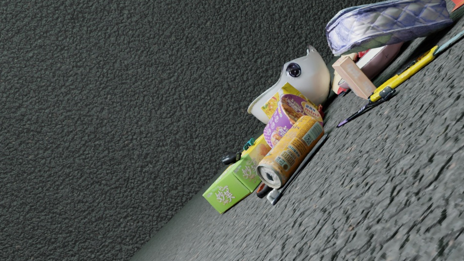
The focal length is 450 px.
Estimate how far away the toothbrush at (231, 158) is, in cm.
109.4
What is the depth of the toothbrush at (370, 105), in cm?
74.8
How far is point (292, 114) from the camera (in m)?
0.938
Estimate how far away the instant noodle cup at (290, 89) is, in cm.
109.8
